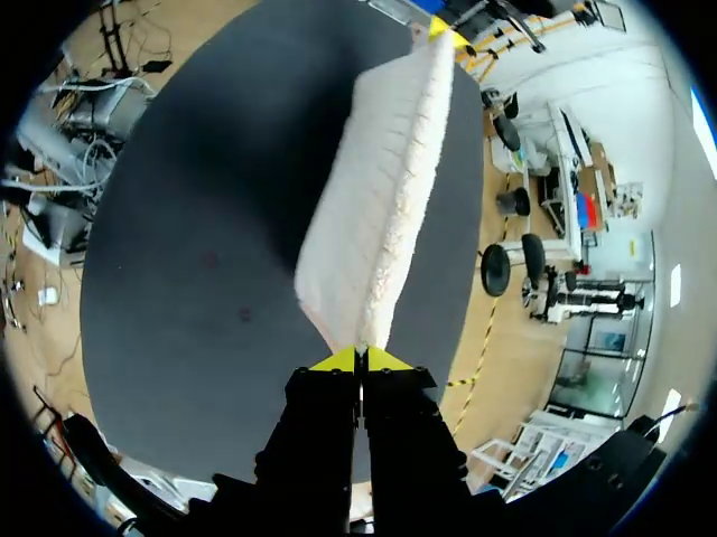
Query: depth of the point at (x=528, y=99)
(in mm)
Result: 1474 millimetres
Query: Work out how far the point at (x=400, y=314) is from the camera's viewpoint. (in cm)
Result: 38.1 centimetres
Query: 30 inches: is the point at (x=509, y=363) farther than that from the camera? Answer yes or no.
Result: Yes
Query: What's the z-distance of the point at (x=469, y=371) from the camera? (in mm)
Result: 1647 millimetres
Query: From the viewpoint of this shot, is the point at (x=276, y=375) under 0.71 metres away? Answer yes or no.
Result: Yes
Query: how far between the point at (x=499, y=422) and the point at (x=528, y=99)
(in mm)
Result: 3599 millimetres
